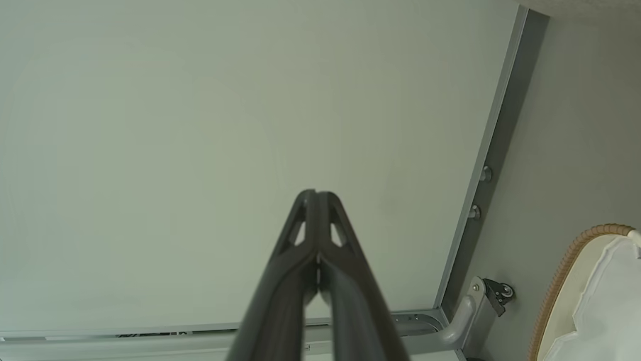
How long would a straight line from the point at (562, 123) to the point at (604, 80) be, in centimetres? 9.8 cm
distance camera the point at (248, 82)
Give it in centimetres. 60.0 cm
distance from camera to the basket at (561, 272), in centimetres? 42.8 cm
Tell me the distance from the viewpoint to the point at (18, 85). Give it in centimetres. 55.0 cm
Let me know the depth of the point at (562, 123). Give it in centimetres. 59.9 cm
Need depth of the point at (604, 80) from the camera. Give it in centimetres. 51.8 cm
Can you tell if the point at (412, 164) is more than 100 cm away from the camera? (yes/no) No
